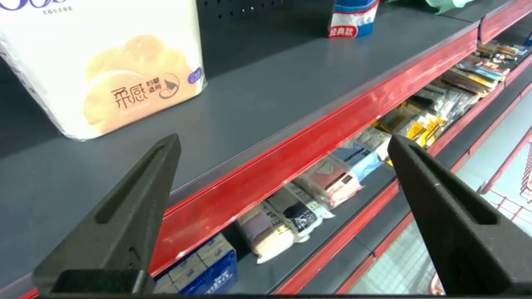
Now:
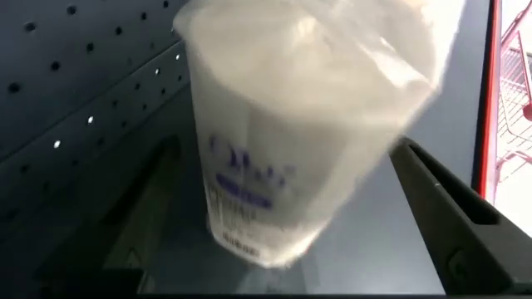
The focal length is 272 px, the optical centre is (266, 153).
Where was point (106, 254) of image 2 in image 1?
on the gripper
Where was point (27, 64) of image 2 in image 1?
out of view
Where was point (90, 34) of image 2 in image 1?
out of view
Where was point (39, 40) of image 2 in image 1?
out of view
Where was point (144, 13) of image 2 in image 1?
out of view
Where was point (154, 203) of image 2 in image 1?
on the gripper
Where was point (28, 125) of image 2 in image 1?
out of view
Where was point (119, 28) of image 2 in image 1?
out of view
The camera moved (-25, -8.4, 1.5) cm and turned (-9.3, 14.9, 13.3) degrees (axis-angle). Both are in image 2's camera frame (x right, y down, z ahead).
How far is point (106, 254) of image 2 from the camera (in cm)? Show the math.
In image 1: it moves with the camera, so can't triangulate
Depth by eye ≈ 6.5 cm
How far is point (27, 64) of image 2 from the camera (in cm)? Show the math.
In image 1: out of view, so can't triangulate
Depth by eye ≈ 16.5 cm
